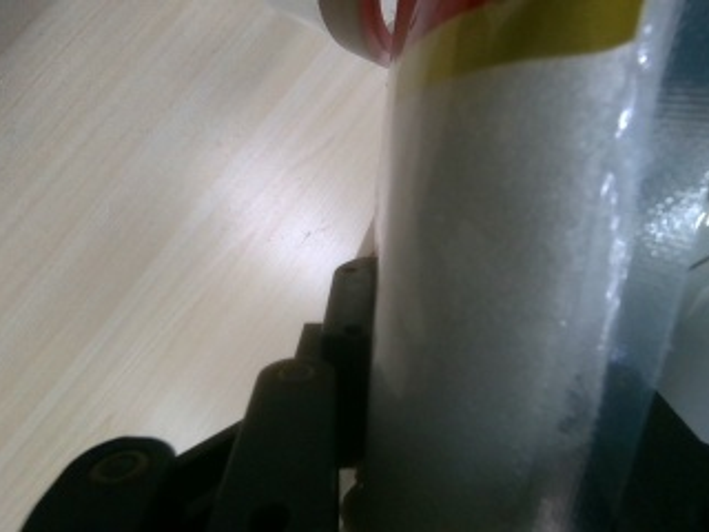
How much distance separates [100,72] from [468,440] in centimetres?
18.6

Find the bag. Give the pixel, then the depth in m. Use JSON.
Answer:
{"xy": [497, 309], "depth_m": 0.059}

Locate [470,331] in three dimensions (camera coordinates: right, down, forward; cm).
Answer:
(1.5, 0.8, 6.1)

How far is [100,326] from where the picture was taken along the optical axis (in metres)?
0.27

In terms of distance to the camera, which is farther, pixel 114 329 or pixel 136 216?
pixel 114 329

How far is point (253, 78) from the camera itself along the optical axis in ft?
0.81

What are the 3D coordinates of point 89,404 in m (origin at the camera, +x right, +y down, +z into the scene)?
(-0.160, 0.084, 0.299)

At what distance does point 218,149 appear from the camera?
0.840 ft

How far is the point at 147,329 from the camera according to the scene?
299mm

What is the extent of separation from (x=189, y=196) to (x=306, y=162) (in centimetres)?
9.7

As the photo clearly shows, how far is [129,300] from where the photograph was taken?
0.27 metres

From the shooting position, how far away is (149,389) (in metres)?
0.35

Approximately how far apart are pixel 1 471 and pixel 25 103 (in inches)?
8.41

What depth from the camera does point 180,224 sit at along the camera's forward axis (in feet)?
0.88

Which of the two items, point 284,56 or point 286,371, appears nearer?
point 286,371

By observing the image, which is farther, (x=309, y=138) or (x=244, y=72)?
(x=309, y=138)

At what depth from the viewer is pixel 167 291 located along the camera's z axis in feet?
0.96

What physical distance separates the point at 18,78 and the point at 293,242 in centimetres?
24.0
